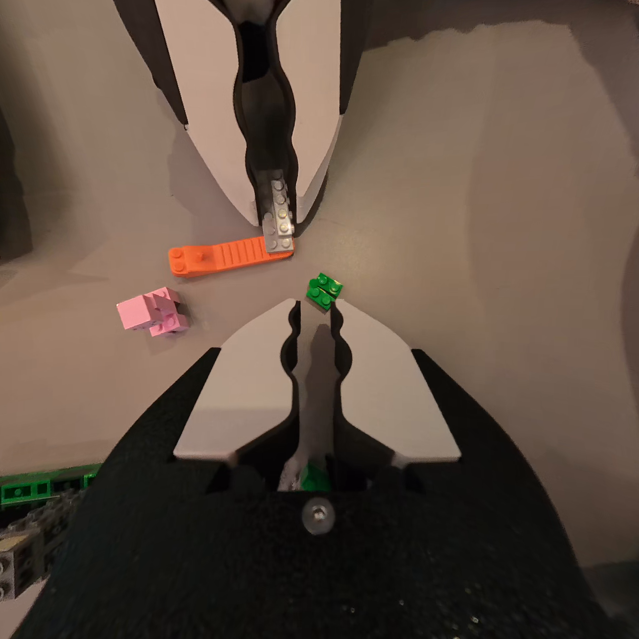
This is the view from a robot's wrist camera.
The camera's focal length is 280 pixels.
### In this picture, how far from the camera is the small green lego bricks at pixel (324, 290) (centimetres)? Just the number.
16.8

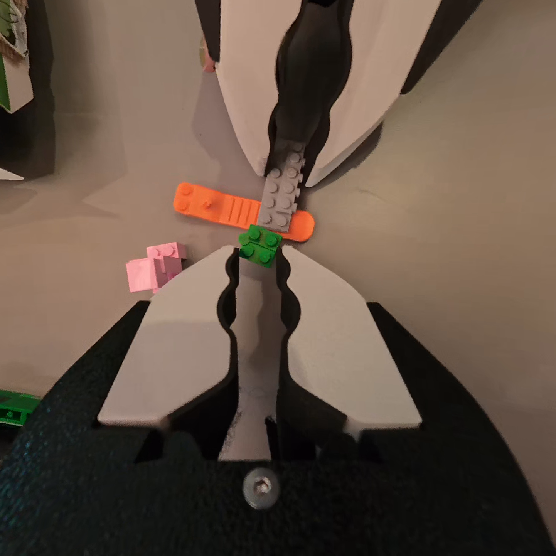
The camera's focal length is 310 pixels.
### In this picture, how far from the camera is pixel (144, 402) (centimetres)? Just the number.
6.5

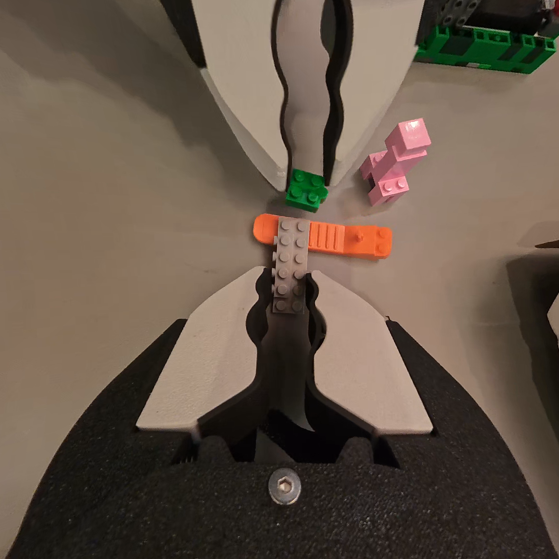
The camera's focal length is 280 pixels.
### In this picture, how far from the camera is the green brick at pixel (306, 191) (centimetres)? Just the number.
13.3

